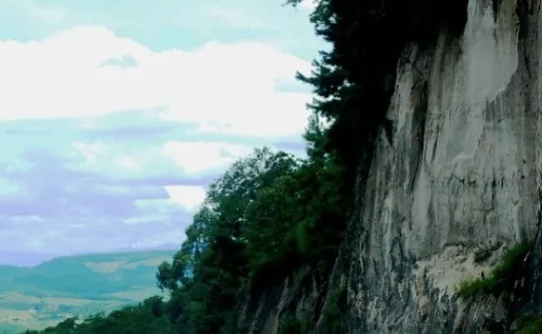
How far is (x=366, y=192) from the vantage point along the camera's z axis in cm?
4712

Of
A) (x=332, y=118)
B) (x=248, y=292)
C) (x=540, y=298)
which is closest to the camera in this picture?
(x=540, y=298)

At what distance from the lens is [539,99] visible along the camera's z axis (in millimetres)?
33502

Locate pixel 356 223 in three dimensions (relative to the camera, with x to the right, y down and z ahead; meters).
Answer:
(3.59, 2.38, 48.82)

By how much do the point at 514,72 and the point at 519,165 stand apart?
117 inches

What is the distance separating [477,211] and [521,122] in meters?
3.47

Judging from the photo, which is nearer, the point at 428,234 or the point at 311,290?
the point at 428,234

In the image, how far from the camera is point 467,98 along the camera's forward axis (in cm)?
3844

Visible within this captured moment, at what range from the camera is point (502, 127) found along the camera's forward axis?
1428 inches

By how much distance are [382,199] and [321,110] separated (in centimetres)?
1426

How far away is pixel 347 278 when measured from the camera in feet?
161

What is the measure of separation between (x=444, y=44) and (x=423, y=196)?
5.40 meters

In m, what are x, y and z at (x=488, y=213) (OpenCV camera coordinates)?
(6.86, 1.48, 36.78)

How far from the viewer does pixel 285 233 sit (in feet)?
249

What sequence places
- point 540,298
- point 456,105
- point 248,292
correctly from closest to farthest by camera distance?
point 540,298
point 456,105
point 248,292

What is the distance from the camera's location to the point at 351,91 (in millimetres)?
49849

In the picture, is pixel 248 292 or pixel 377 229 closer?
pixel 377 229

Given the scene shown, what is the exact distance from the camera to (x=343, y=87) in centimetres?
5880

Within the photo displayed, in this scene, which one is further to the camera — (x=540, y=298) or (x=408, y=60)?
(x=408, y=60)

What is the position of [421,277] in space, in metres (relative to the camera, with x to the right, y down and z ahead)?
(5.17, 3.80, 40.02)

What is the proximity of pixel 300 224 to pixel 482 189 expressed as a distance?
99.5 ft

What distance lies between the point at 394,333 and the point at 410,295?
1570 millimetres

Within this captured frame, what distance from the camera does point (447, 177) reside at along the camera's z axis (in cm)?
3922
